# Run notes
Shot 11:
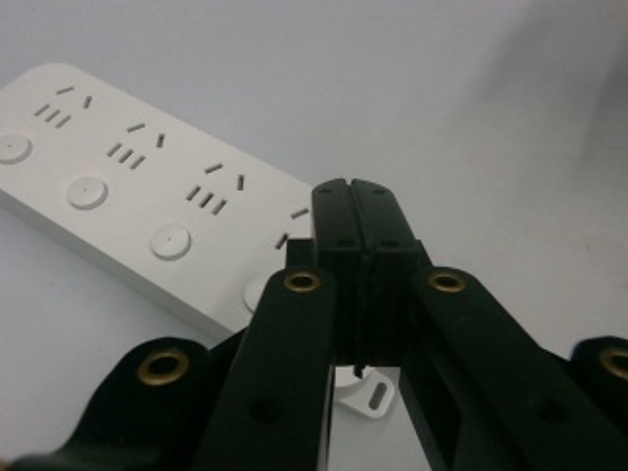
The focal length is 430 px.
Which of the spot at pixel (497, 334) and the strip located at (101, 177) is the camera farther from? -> the strip located at (101, 177)
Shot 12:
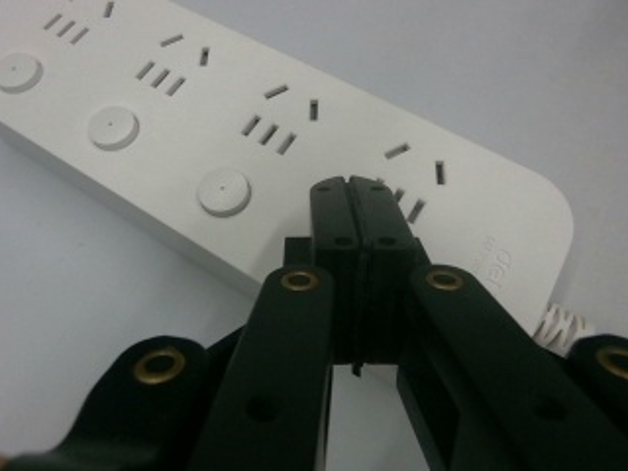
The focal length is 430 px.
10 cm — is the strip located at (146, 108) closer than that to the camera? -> no
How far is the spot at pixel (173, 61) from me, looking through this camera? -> 13.8 cm
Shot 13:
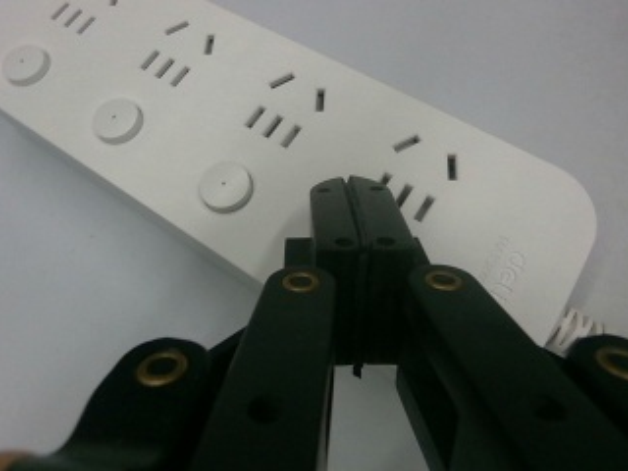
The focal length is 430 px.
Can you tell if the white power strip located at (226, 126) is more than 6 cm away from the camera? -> yes
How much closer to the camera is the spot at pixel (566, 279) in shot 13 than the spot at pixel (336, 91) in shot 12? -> 3.1 cm
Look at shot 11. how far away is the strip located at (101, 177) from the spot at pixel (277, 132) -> 9.3 cm
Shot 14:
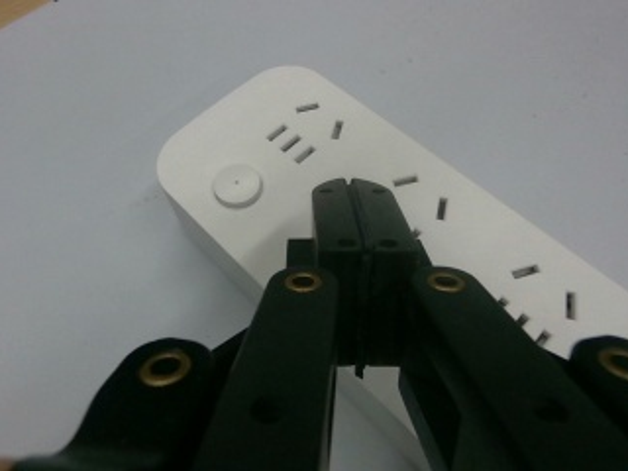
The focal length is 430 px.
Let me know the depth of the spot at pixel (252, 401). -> 5.2 cm
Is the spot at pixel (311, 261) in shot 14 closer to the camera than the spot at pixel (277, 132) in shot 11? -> yes
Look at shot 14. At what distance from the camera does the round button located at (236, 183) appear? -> 12.9 cm
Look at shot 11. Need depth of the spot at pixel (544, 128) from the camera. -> 23.9 cm
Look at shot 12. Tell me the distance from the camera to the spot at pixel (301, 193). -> 12.0 cm
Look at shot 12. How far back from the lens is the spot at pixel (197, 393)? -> 5.8 cm
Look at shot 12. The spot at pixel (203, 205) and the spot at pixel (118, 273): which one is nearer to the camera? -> the spot at pixel (203, 205)
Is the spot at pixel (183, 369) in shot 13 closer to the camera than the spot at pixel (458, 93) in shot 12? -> yes
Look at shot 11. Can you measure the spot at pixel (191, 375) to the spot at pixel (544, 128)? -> 24.7 cm
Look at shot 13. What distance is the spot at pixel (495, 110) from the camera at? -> 15.0 cm
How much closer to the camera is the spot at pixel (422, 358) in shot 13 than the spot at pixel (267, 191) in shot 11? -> 10.1 cm
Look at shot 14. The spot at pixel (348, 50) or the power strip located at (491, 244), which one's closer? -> the power strip located at (491, 244)
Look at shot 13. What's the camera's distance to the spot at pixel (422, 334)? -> 6.8 cm
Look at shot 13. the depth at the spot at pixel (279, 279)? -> 7.5 cm
